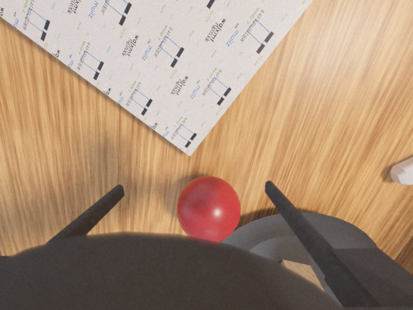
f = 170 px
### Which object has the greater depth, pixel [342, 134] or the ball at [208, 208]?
Pixel [342, 134]

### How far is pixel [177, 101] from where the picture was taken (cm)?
15.7 centimetres

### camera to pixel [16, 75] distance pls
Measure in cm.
17.9 centimetres

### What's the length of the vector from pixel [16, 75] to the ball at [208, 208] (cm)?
24.6 centimetres

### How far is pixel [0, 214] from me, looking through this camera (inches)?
9.6 inches

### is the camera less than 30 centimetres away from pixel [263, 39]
Yes

